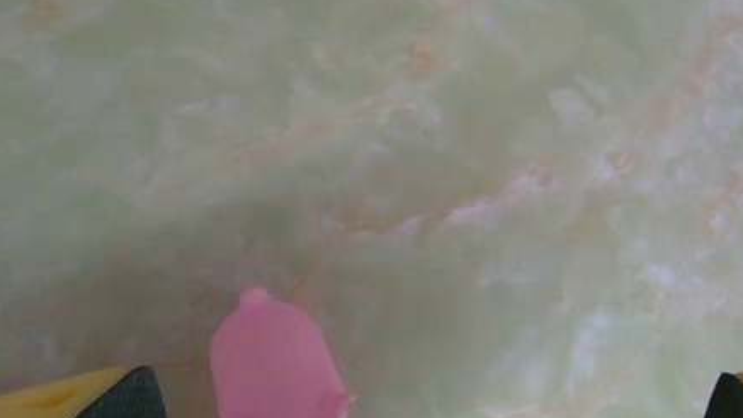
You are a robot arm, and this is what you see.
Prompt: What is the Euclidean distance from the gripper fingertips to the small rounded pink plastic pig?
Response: 0.078 metres

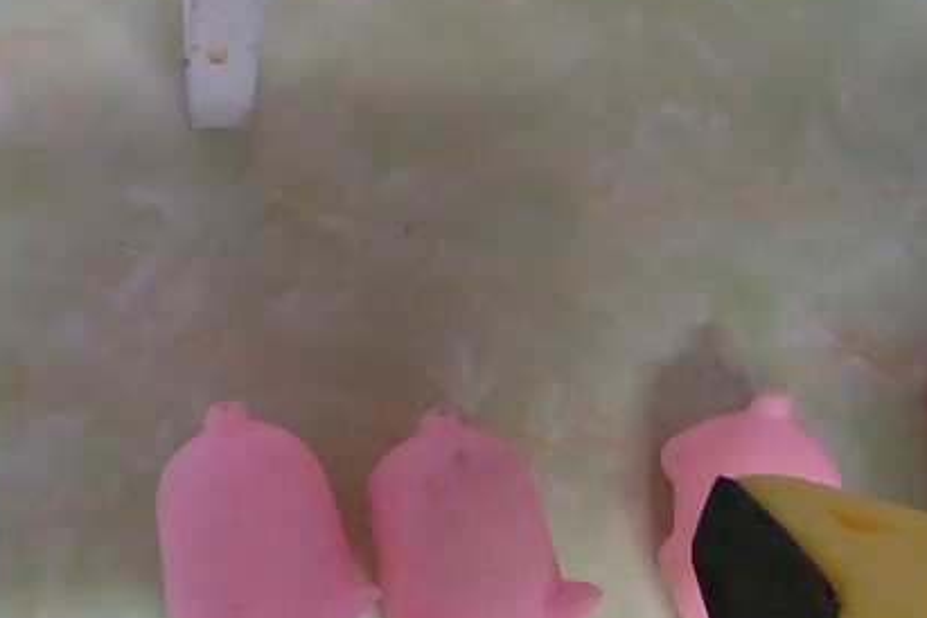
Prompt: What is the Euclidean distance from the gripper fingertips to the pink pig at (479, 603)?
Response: 0.060 metres

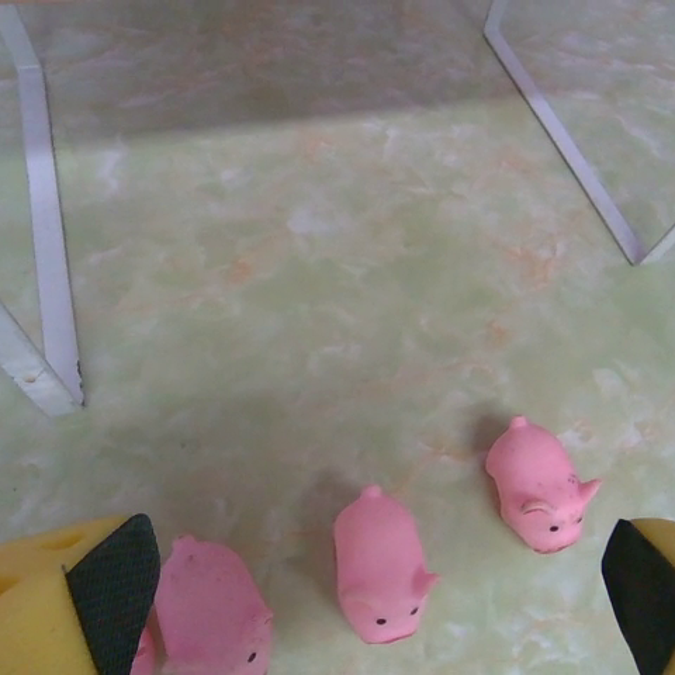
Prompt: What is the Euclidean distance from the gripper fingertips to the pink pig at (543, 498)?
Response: 0.121 metres

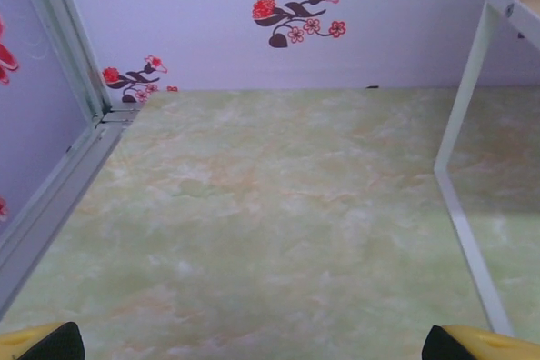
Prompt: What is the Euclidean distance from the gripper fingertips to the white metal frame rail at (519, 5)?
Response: 0.255 metres

